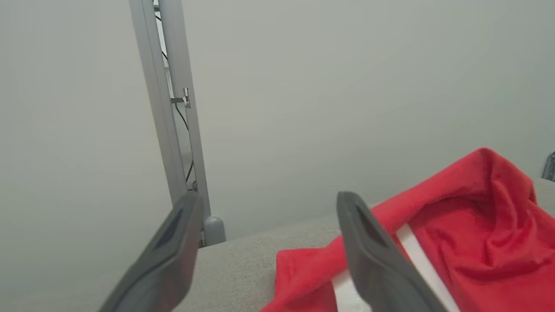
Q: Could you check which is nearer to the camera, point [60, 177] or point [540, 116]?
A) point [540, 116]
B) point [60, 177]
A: B
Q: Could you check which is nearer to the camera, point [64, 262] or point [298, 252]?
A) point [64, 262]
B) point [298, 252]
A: B
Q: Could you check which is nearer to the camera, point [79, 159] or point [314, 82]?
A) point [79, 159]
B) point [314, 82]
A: A
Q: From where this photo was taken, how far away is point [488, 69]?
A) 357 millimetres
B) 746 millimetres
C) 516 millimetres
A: B
